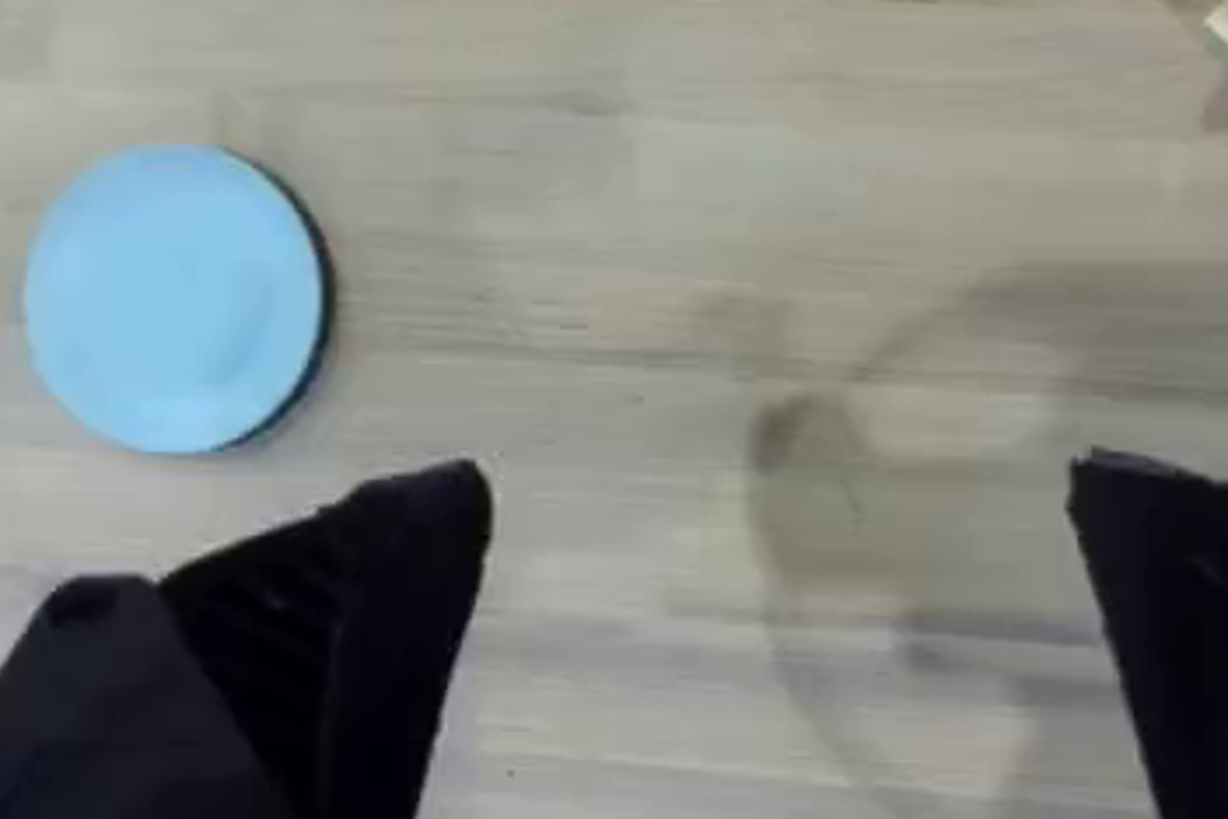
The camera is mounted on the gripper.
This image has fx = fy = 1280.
What would you say the width of the light blue plate seen at <173, 292> is? Write numbers in words.
Twelve centimetres

